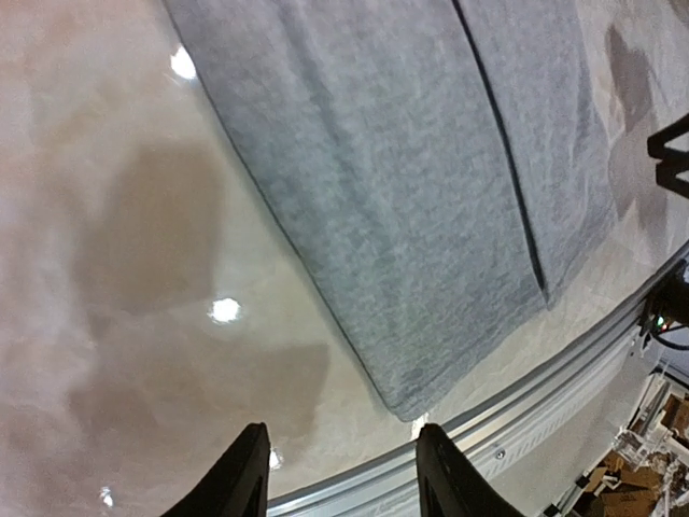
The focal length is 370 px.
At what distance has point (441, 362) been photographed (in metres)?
0.198

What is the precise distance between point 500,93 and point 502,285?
109 millimetres

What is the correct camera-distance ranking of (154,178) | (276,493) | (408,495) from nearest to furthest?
(154,178), (276,493), (408,495)

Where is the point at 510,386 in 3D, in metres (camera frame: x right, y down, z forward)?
(0.129, 0.101, 0.247)

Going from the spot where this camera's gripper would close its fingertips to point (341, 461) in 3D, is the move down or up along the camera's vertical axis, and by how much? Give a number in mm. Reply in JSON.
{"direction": "down", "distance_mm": 70}

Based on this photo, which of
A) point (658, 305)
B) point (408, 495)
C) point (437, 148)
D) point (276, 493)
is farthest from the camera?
point (658, 305)

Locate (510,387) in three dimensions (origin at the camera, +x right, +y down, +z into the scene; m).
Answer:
(0.130, 0.103, 0.248)

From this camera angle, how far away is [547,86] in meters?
0.172

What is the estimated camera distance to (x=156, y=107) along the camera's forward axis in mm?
102

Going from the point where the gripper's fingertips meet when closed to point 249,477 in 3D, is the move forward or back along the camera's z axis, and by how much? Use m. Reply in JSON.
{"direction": "back", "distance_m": 0.020}

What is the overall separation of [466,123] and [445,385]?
0.490 feet

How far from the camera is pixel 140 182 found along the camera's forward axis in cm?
10.7

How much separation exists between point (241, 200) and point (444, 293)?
111 mm

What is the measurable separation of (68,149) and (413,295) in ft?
0.512

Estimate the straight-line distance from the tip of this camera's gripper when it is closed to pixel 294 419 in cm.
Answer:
8.2

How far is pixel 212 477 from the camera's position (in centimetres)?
6.4

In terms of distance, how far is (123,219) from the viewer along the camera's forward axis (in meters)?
0.108

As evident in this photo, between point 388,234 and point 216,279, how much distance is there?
7.2 centimetres

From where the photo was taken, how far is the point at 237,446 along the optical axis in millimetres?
78

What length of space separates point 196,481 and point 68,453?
6.7cm

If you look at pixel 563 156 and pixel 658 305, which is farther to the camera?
pixel 658 305

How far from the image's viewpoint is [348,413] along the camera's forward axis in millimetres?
180

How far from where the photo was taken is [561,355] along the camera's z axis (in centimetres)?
27.6

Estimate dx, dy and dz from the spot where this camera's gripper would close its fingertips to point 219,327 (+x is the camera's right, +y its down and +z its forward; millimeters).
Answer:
(-48, -24, 42)

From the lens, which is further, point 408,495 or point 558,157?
point 408,495

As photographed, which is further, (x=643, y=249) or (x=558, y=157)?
(x=643, y=249)

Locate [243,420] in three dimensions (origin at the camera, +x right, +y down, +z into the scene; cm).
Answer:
(-4.5, 7.7, 15.3)
